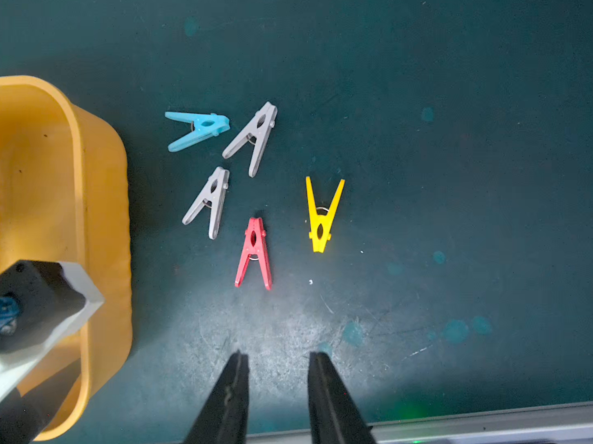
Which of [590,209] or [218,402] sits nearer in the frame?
[218,402]

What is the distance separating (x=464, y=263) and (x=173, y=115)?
0.877 ft

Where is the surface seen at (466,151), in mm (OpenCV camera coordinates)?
(129, -51, 230)

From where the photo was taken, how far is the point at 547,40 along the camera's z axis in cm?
22.7

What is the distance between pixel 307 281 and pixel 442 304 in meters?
0.105

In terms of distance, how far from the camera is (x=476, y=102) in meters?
0.229

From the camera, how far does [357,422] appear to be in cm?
6.8

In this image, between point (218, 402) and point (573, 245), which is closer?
point (218, 402)

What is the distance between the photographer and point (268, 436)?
0.794 feet

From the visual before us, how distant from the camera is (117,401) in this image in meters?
0.244

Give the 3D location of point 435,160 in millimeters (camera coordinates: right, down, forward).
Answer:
(107, -45, 231)

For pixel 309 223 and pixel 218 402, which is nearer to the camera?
pixel 218 402

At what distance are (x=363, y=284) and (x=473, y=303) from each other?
3.26 inches

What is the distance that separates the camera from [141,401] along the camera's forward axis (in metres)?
0.243

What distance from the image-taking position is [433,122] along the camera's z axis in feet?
0.755

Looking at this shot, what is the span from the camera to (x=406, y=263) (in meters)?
0.233

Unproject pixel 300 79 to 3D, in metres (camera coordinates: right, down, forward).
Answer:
(0.002, -0.112, 0.233)

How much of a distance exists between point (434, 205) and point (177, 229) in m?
0.216

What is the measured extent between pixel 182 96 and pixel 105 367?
22.1 cm

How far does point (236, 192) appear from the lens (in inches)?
9.29

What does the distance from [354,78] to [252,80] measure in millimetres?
85
